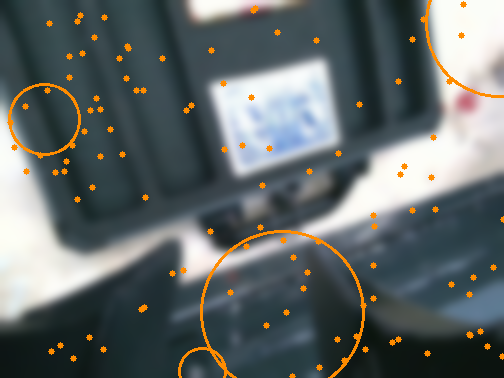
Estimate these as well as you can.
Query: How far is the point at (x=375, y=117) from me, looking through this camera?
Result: roughly 30.0 cm
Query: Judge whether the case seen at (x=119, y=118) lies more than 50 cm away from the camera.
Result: no
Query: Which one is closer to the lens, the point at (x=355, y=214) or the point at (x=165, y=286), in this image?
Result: the point at (x=165, y=286)
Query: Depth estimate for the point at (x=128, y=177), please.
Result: roughly 24.5 cm
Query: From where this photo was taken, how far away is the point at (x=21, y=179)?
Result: roughly 25.5 cm
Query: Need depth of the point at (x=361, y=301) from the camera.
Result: roughly 8.0 cm
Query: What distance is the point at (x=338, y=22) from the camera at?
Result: roughly 28.6 cm
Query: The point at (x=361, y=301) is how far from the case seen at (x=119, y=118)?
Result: roughly 19.3 cm
